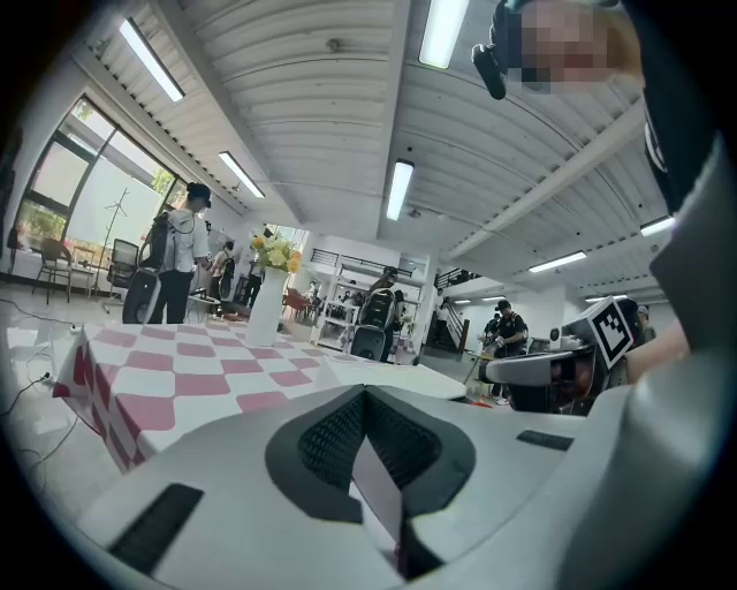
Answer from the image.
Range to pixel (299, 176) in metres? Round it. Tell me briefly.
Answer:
Roughly 2.6 m from the viewpoint.
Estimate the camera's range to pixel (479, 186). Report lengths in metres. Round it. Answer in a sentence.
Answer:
That's 1.9 m.
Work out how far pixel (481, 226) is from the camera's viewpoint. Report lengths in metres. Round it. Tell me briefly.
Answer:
Somewhere near 2.8 m.
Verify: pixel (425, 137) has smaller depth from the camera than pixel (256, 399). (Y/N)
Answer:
N
